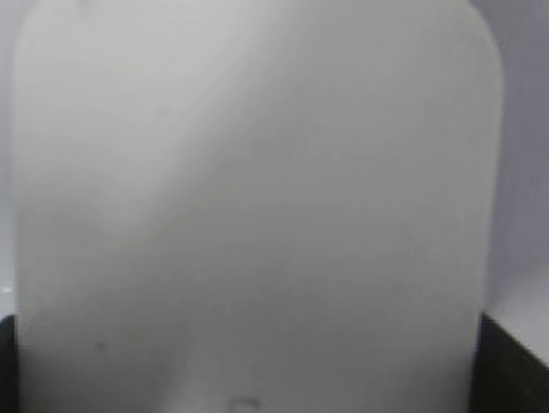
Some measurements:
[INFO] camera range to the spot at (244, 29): 10cm
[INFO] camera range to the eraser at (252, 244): 10cm
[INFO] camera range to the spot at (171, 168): 10cm
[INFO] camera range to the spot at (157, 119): 10cm
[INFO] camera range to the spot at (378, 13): 10cm
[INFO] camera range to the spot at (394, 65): 10cm
